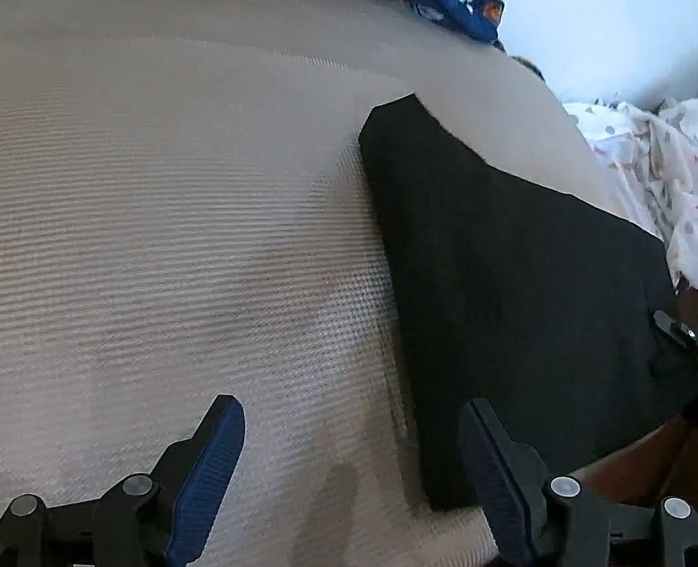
which one closer to camera, the pants seen at (509, 282) or the point at (397, 445)?
A. the pants seen at (509, 282) B. the point at (397, 445)
Answer: B.
What's the distance to the point at (3, 399) from the camera position?
A. 111 millimetres B. 25 millimetres C. 12 millimetres D. 52 millimetres
Answer: A.
Okay, the point at (304, 310) versus the white spotted cloth seen at (684, 174): which one's closer to the camera?
A. the white spotted cloth seen at (684, 174) B. the point at (304, 310)
Answer: B.
Tell me which of the point at (323, 99) and the point at (199, 150) is more distant from the lens.
A. the point at (199, 150) B. the point at (323, 99)
Answer: B.
Which object has the greater depth, the point at (424, 45) or the point at (445, 433)?
A. the point at (424, 45) B. the point at (445, 433)
Answer: A.
Distance from the white spotted cloth seen at (684, 174) to the pants seen at (509, 282)?
A. 992 millimetres B. 686 millimetres
Answer: A.
